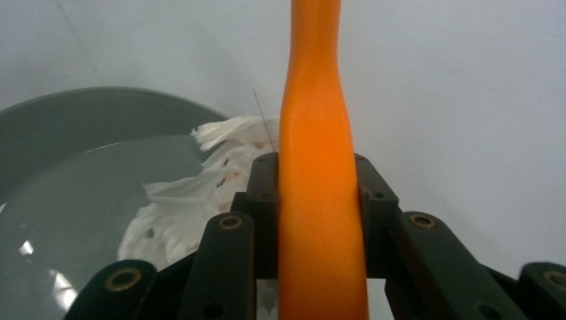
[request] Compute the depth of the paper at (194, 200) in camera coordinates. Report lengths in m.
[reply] 0.159 m
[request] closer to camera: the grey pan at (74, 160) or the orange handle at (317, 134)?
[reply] the orange handle
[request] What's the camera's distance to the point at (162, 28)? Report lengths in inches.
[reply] 8.8 in
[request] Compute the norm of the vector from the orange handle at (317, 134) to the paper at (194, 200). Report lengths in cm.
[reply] 9.6 cm
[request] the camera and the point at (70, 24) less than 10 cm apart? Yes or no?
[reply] no
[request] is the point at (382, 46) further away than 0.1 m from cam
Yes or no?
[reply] yes
